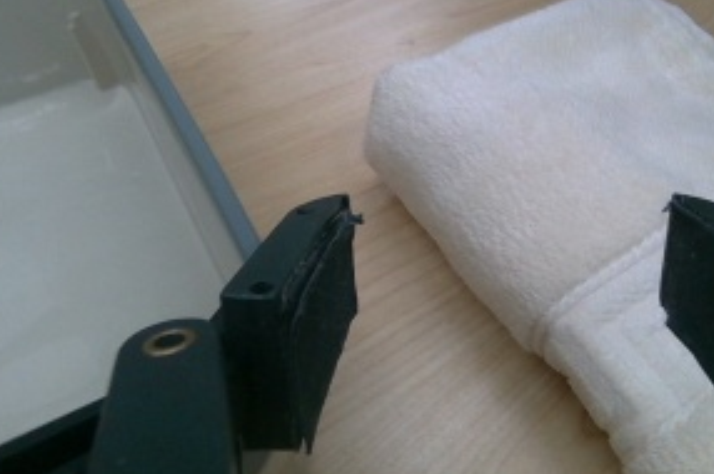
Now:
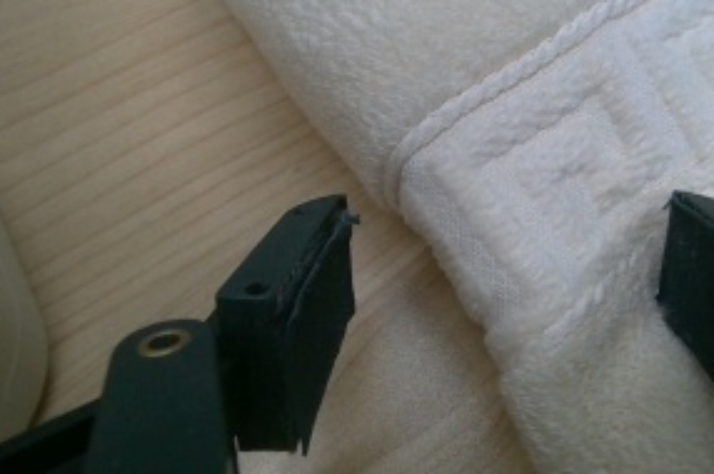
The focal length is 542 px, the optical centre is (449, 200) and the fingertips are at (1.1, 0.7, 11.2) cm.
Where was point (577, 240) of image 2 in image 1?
[667, 374]
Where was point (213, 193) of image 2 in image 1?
[394, 338]
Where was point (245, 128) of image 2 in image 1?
[411, 290]
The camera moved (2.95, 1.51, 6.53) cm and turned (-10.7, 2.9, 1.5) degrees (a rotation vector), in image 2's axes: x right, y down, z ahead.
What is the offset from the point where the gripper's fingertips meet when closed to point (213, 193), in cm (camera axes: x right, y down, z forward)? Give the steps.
In image 1: (394, 338)
Lens distortion: small
Without the rotation = (394, 338) rotated by (10.7, -2.9, -1.5) degrees = (370, 236)
Parallax in x = 370 - 213 = 157 px
Pixels from centre = 370 - 449 = -79 px
Depth = (focal length * move right - pixels from centre * move ahead) / parallax = (542 * 2.95 - (-79) * 6.53) / 157 = (1598.9 - (-515.87)) / 157 = 2114.77 / 157 = 13.5 cm
Right of the camera = (x - centre x) * depth / focal length = (213 - 449) * 13.5 / 542 = -5.9 cm
Down from the camera = (y - centre y) * depth / focal length = (193 - 200) * 13.5 / 542 = -0.2 cm
Offset = (right, down, depth) - fingertips = (-5.9, -0.2, 13.5) - (1.1, 0.7, 11.2) = (-7.0, -0.9, 2.3) cm
Would closing now pinch that exact spot? no
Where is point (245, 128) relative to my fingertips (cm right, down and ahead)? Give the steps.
In image 1: (411, 290)
Lens distortion: small
Without the rotation = (411, 290) rotated by (10.7, -2.9, -1.5) degrees = (385, 189)
Parallax in x = 385 - 245 = 140 px
Pixels from centre = 385 - 449 = -64 px
Depth = (focal length * move right - pixels from centre * move ahead) / parallax = (542 * 2.95 - (-64) * 6.53) / 140 = (1598.9 - (-417.92)) / 140 = 2016.82 / 140 = 14.4 cm
Right of the camera = (x - centre x) * depth / focal length = (245 - 449) * 14.4 / 542 = -5.4 cm
Down from the camera = (y - centre y) * depth / focal length = (128 - 200) * 14.4 / 542 = -1.9 cm
Offset = (right, down, depth) - fingertips = (-5.4, -1.9, 14.4) - (1.1, 0.7, 11.2) = (-6.5, -2.6, 3.2) cm
Would closing now pinch that exact spot? no
